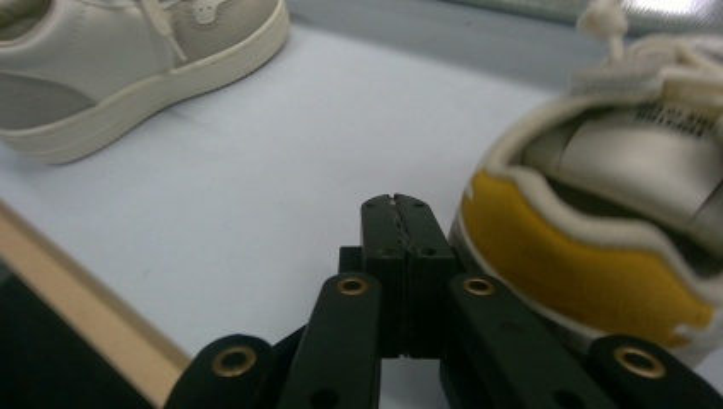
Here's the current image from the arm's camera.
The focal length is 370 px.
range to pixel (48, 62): 0.15 m
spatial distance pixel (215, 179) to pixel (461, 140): 0.11 m
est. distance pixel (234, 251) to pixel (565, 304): 0.12 m
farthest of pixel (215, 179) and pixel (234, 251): Pixel (215, 179)
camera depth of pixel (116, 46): 0.17 m
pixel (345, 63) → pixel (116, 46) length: 0.11 m
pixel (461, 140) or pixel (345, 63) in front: Pixel (461, 140)
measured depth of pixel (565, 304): 0.07 m
